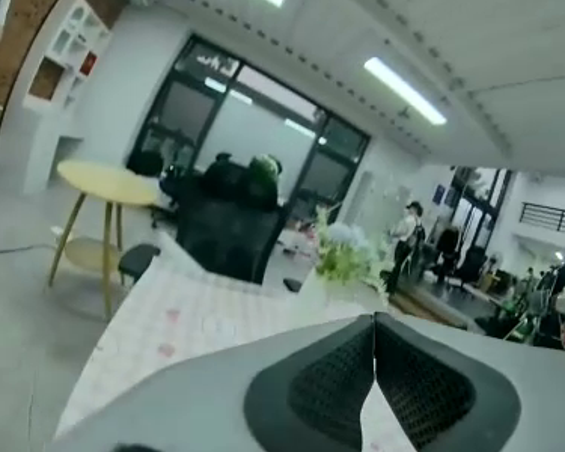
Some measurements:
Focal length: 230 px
Tell me how far it is between the tablecloth near (171, 321) and the point at (184, 139). Round it. Tell me briefly.
Approximately 3.52 m.
1 m: is the tablecloth near (171, 321) farther than that from the camera? Return a boolean.
false
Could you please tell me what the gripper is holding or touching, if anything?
The gripper doesn't appear to be holding anything.
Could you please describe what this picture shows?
A tilted view from a gripper's camera shows a bright indoor room with a table covered by a pale patterned cloth, a dark office chair, a small round yellow table, some flowers and a person standing in the background.
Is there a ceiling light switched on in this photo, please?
Yes, a long ceiling light is switched on.
